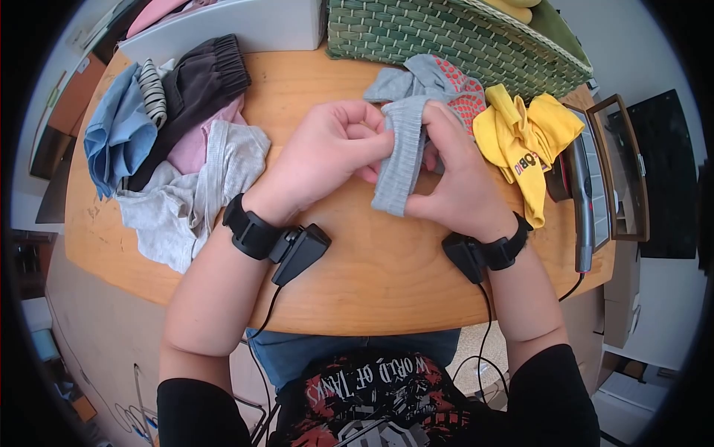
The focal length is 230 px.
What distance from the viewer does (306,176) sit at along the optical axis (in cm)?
17.5

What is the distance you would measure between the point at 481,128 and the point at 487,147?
1.08 inches

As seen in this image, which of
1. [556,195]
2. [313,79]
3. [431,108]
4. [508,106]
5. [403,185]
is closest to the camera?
[431,108]

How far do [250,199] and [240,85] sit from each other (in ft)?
0.509

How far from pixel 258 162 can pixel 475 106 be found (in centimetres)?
29.4

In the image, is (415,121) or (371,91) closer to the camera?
(415,121)

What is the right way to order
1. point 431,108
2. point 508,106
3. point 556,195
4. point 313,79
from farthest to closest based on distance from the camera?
point 556,195 → point 313,79 → point 508,106 → point 431,108

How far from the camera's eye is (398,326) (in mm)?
270

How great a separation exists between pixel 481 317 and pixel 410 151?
26.6cm

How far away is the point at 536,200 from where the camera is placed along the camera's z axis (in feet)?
0.836

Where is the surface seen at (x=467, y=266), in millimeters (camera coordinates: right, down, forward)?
(123, 58, 248)

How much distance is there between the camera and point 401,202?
0.207 m

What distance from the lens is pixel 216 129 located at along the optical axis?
0.632 feet

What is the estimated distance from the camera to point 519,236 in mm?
202

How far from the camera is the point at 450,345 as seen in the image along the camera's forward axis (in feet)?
1.429

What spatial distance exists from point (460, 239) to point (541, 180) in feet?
0.540

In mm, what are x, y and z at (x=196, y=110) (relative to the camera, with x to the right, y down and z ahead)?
(-190, -121, 188)

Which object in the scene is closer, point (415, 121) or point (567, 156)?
point (415, 121)

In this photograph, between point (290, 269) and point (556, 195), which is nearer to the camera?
point (290, 269)

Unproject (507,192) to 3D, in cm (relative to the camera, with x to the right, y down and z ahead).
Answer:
(21.5, -3.7, 29.3)

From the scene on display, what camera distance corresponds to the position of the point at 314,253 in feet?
0.677

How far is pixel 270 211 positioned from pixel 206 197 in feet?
0.345

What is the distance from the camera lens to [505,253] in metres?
0.200
